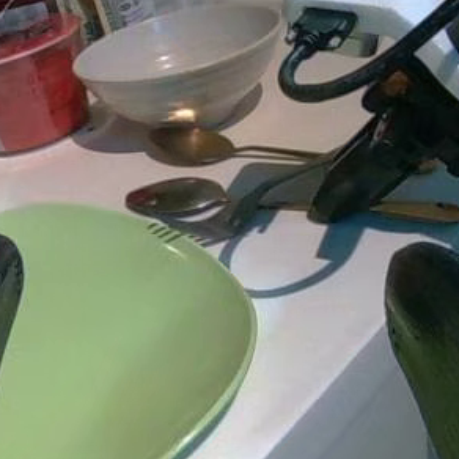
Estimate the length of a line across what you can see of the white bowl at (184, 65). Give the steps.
Physical span ≈ 14.5 cm
Edges: (74, 65), (268, 65)
Span in the image = 268 - 74 = 194 px
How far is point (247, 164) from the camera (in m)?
0.414
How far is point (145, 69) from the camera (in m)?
0.522
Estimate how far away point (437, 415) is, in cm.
8.6
